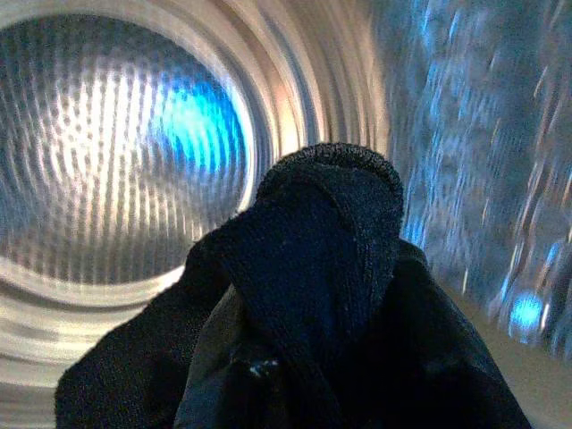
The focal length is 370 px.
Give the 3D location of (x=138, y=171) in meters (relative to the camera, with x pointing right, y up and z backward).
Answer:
(-0.167, 0.048, -0.409)

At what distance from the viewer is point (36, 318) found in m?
0.382

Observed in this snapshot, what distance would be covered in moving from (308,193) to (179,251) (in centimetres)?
39.5

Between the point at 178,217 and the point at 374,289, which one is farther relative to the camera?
the point at 178,217

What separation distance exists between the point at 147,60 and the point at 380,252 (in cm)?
40.4

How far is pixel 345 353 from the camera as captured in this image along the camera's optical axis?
0.211 feet

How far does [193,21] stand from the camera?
0.394 metres

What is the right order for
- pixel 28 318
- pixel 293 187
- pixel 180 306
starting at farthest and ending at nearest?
pixel 28 318, pixel 180 306, pixel 293 187

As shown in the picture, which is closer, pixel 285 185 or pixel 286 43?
pixel 285 185

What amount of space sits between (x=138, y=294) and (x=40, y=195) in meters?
0.147

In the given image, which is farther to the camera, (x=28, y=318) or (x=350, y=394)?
(x=28, y=318)

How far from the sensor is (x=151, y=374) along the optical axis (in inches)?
3.45

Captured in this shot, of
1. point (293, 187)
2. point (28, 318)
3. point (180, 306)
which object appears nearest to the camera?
point (293, 187)

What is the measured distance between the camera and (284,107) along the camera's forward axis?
44.1 centimetres

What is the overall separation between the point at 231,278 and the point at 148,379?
0.050 metres

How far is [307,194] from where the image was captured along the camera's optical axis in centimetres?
6.1

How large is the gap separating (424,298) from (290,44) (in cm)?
41.1

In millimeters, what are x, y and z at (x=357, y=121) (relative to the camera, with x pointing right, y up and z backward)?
(80, 106, -421)

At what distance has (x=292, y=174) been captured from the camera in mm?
67

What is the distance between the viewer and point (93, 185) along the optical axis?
15.58 inches

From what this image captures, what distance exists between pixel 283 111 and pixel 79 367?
38.8cm

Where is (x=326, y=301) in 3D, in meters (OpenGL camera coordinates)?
(0.006, -0.014, -0.061)

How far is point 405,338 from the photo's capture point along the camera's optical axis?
0.060 metres
